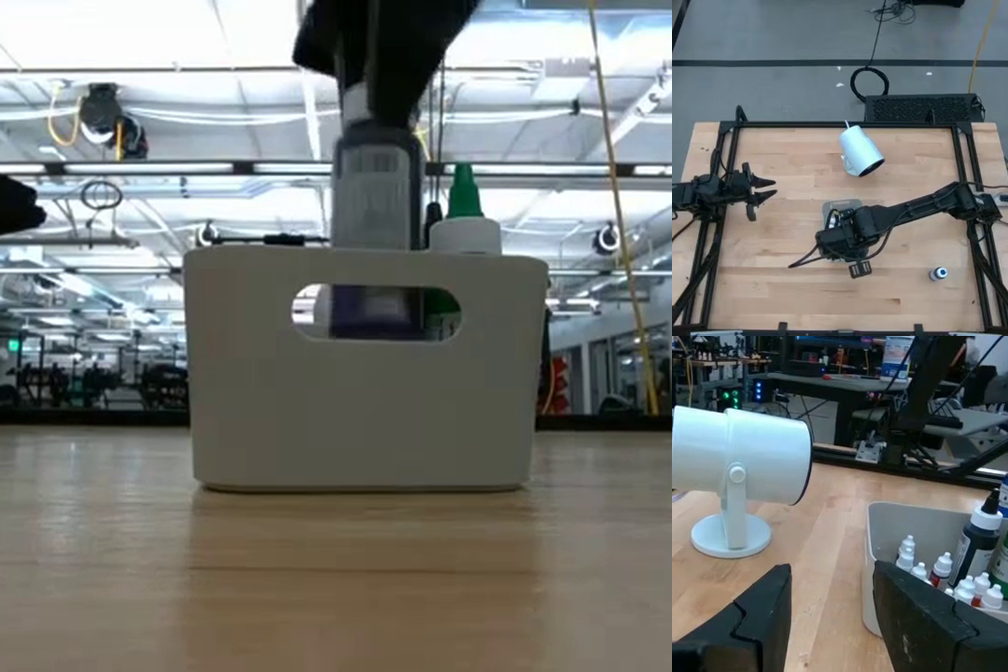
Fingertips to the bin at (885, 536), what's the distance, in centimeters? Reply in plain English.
29.2 centimeters from the fingertips.
